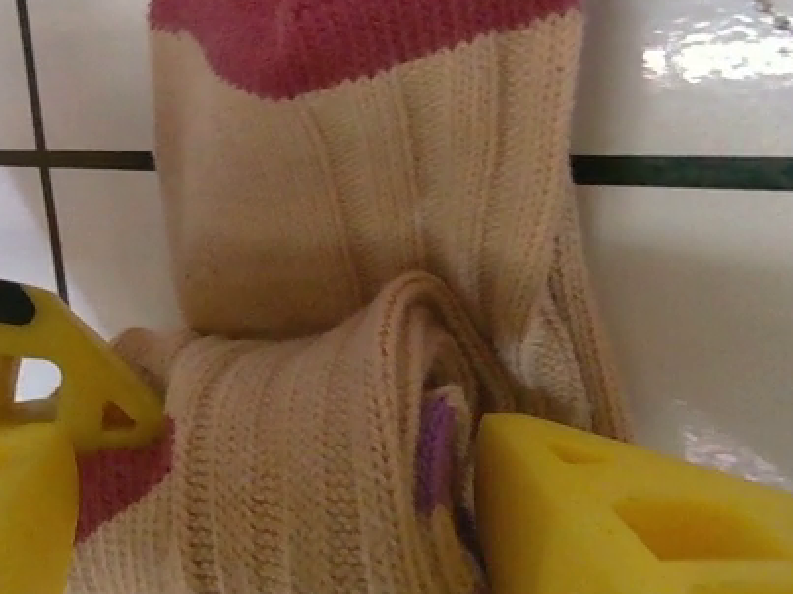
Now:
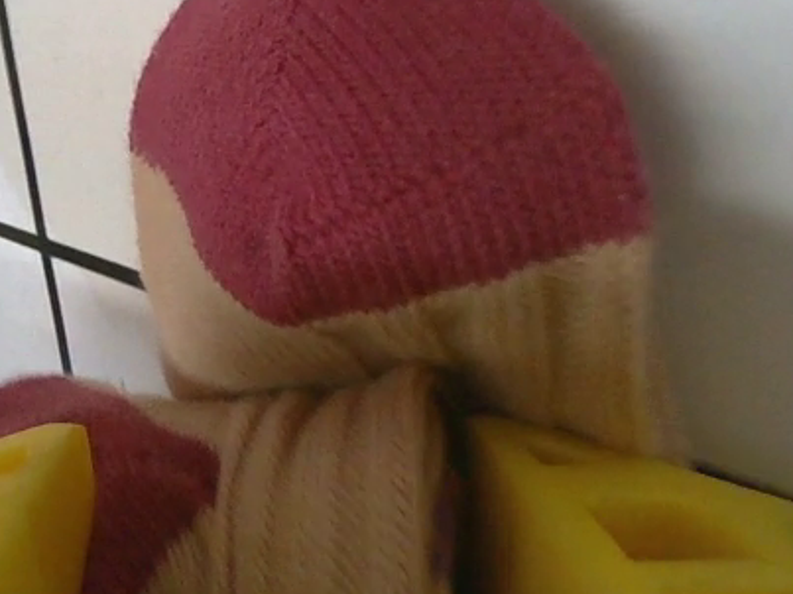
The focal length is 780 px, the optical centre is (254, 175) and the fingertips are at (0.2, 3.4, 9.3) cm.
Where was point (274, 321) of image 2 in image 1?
[273, 95]
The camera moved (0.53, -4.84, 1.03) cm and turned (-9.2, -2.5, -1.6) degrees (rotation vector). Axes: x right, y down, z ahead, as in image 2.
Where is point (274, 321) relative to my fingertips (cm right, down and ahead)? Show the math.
Match in image 1: (273, 95)
Lens distortion: small
Corrected for the turn = (273, 95) rotated by (9.2, 2.5, 1.6) degrees = (312, -34)
Parallax in y = -34 - 321 = -355 px
Pixels from centre = -34 - 175 = -209 px
Depth = (focal length * move down - pixels from centre * move ahead) / parallax = (780 * (-4.84) - (-209) * 1.03) / (-355) = (-3775.2 - (-215.27)) / (-355) = -3559.93 / (-355) = 10.0 cm
Right of the camera = (x - centre x) * depth / focal length = (274 - 254) * 10.0 / 780 = 0.3 cm
Down from the camera = (y - centre y) * depth / focal length = (321 - 175) * 10.0 / 780 = 1.9 cm
Offset = (right, down, depth) - fingertips = (0.3, 1.9, 10.0) - (0.2, 3.4, 9.3) = (0.1, -1.5, 0.7) cm
Between the fingers? maybe
